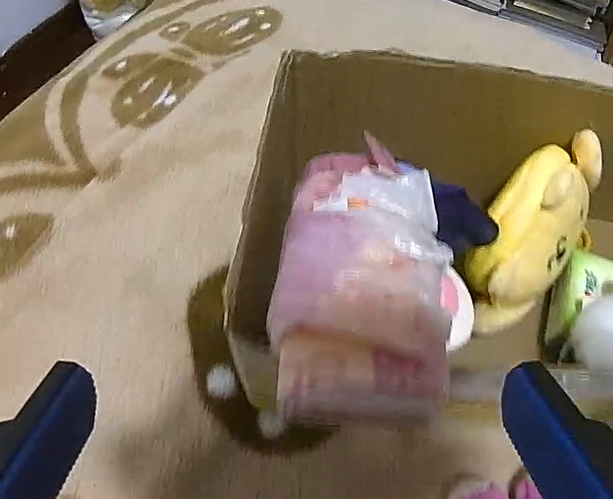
Need to know the nearer one: the surface at (x=135, y=386) or the surface at (x=552, y=54).
The surface at (x=135, y=386) is in front.
Please tell me whether the surface at (x=288, y=67) or the surface at (x=601, y=53) is farther from the camera.
The surface at (x=601, y=53), by depth.
Judging from the image, how far is the surface at (x=386, y=449) from the surface at (x=288, y=67), in cm?
Looks like 19.2cm.
